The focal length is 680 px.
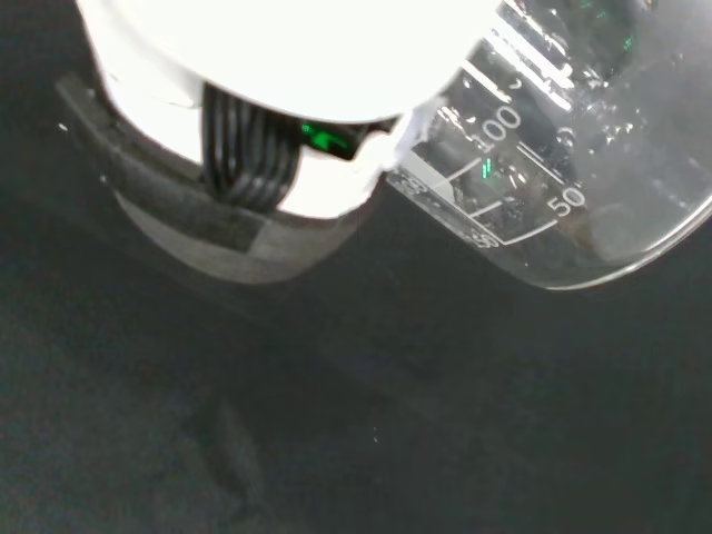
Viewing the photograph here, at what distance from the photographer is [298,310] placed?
0.913 feet

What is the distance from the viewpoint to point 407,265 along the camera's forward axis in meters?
0.293

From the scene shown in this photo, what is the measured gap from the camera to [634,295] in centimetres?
32.2

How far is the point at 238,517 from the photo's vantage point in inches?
10.41

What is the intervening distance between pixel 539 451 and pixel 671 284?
105 mm

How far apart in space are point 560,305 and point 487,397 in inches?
2.17

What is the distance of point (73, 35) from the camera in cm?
26.2

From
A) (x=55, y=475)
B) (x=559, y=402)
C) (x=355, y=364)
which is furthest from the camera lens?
(x=559, y=402)

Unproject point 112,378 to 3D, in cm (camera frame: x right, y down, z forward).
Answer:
(-9.2, 4.2, 25.7)

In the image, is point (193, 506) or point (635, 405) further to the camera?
point (635, 405)

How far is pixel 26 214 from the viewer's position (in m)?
0.253

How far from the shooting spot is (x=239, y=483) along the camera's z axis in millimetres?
266

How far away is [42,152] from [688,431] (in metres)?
0.306

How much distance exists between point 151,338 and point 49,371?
37 millimetres

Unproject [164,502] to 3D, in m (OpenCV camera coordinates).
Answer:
(-0.073, 0.088, 0.258)

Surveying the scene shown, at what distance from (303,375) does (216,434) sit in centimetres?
4.0

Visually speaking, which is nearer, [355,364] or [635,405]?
[355,364]

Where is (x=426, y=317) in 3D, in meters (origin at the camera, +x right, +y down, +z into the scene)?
(0.029, 0.021, 0.293)

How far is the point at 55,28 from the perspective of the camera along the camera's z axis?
0.260 metres

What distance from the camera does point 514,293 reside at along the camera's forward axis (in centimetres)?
30.6

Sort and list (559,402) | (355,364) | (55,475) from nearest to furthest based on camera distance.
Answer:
1. (55,475)
2. (355,364)
3. (559,402)

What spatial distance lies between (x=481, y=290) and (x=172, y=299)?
0.432ft

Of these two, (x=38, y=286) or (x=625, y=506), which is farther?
(x=625, y=506)
